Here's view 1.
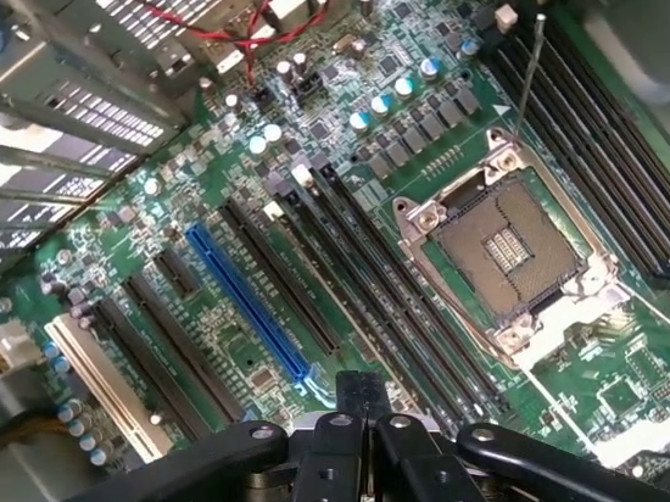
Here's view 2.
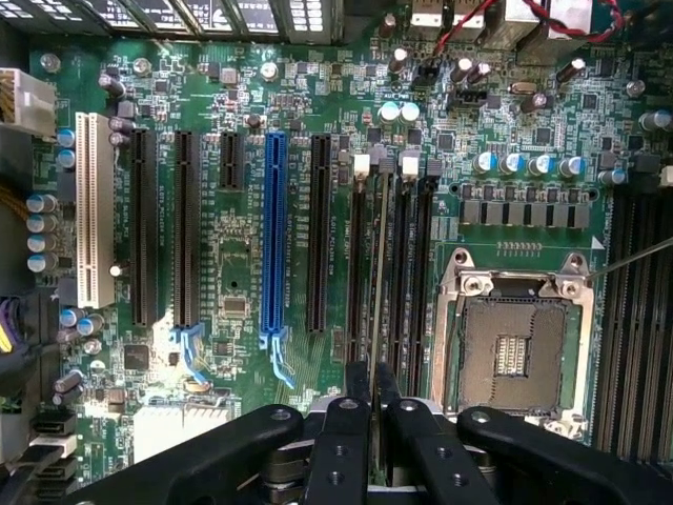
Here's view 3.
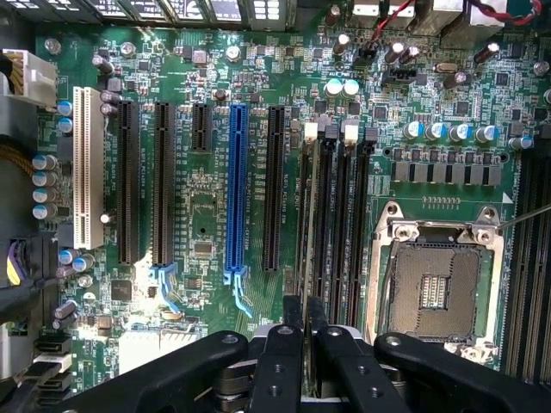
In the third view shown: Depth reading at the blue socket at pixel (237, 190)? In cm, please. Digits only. 18.6
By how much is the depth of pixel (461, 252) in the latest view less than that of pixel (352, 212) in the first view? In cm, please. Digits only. 3.6
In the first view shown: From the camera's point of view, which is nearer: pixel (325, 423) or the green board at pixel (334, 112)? pixel (325, 423)
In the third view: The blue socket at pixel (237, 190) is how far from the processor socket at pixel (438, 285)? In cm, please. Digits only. 12.7
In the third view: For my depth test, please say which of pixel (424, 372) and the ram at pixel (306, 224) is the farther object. ram at pixel (306, 224)
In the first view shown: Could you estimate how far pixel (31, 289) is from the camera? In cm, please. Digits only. 23.9
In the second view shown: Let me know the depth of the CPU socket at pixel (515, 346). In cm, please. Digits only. 19.9
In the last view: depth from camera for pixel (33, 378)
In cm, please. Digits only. 18.0
